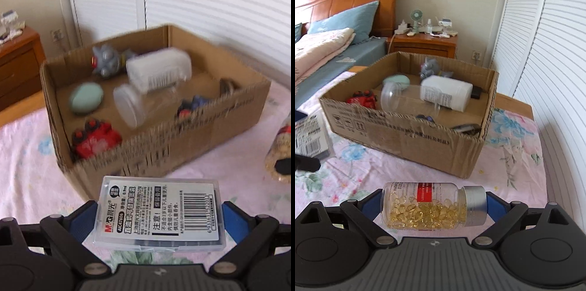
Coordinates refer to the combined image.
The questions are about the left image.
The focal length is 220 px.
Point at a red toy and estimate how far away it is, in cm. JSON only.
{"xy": [95, 141], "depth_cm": 22.7}
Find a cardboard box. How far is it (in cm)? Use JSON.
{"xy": [162, 158], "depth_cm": 22.2}
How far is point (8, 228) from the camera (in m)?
0.07
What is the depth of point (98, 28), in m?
1.04
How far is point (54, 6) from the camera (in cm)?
105.7
